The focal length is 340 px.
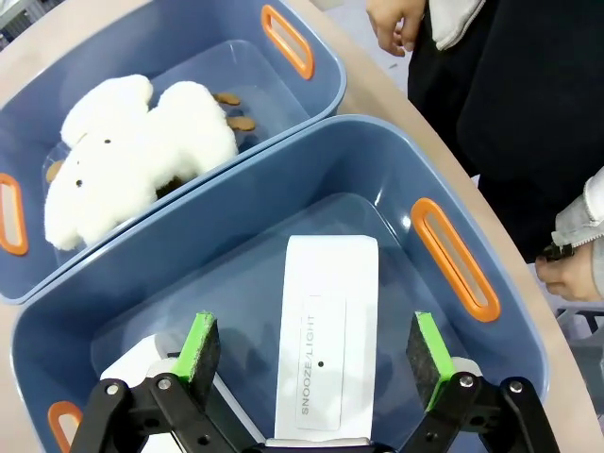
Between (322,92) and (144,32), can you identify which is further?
(144,32)

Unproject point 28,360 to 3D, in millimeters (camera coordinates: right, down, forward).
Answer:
(-178, 83, 161)

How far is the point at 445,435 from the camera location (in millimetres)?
71

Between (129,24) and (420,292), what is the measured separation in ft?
1.077

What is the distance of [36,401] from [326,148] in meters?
0.245

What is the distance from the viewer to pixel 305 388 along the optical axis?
150mm

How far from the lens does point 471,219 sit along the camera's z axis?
158mm

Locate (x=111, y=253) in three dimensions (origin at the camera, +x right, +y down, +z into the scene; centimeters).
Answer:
(-10.4, 1.1, 16.8)

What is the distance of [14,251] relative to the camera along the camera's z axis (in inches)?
7.95

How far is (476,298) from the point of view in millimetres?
178

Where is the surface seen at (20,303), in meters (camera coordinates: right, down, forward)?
(-0.173, 0.043, 0.156)

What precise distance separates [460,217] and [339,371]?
0.097 metres

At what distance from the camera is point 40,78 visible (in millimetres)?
223

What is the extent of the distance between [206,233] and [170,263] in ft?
0.113

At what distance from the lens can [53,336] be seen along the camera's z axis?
0.188 meters

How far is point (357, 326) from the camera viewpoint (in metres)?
0.159

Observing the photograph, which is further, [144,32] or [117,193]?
[144,32]

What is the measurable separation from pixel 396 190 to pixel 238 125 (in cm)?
13.5

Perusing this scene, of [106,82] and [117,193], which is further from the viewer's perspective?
[106,82]

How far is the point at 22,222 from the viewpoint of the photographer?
22.5 cm

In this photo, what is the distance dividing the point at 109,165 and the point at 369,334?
0.174 m

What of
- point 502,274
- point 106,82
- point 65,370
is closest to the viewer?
point 502,274

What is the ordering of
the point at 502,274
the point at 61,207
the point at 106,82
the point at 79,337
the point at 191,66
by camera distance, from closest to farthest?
the point at 502,274 < the point at 61,207 < the point at 79,337 < the point at 106,82 < the point at 191,66
